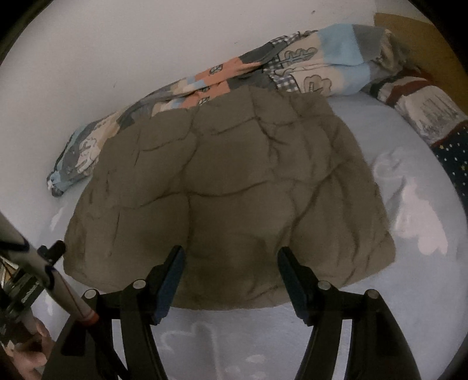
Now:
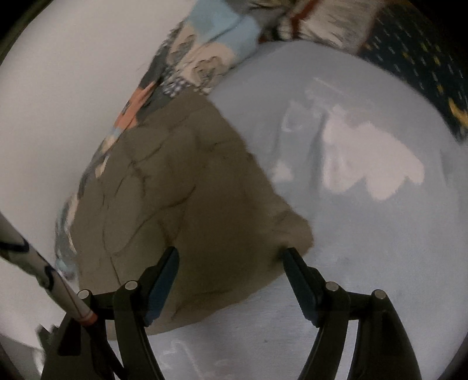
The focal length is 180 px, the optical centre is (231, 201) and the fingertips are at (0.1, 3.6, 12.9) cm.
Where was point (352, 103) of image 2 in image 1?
[422, 182]
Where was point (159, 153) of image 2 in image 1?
[290, 128]
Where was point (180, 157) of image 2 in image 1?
[317, 146]
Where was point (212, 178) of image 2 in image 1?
[348, 181]
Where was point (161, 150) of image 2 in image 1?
[292, 127]
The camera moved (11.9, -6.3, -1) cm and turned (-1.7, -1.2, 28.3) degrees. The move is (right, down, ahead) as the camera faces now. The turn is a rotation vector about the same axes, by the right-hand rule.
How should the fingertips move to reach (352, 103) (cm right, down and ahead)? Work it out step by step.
Same point in image 1: (422, 182)
Lens distortion: too large to triangulate
Estimated depth: about 17.8 cm
Right of the camera: about 16.7 cm
Down from the camera: about -13.6 cm
From the fingertips = (right, down, depth) - fingertips = (16.7, -13.6, 17.8) - (0.1, 3.6, 12.9) = (16.6, -17.2, 4.9) cm
Is that point where the fingertips would close? no
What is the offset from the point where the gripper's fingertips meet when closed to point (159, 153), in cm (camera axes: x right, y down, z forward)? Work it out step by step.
Same point in image 1: (290, 128)
Lens distortion: too large to triangulate
Estimated depth: about 21.0 cm
Right of the camera: about -9.1 cm
Down from the camera: about -6.1 cm
From the fingertips = (right, down, depth) - fingertips = (-9.1, -6.1, 21.0) - (0.1, 3.6, 12.9) = (-9.2, -9.7, 8.1) cm
Is that point where the fingertips would close? no
